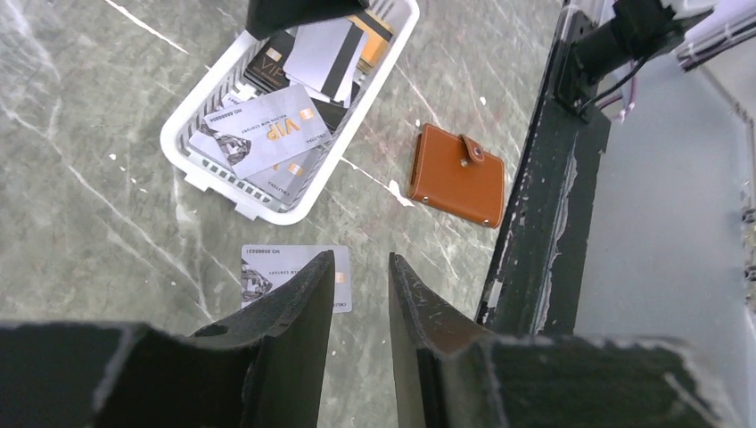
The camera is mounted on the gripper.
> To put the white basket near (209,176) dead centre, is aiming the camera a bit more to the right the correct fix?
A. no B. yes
A
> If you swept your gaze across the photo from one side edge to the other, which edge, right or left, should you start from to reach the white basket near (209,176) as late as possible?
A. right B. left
A
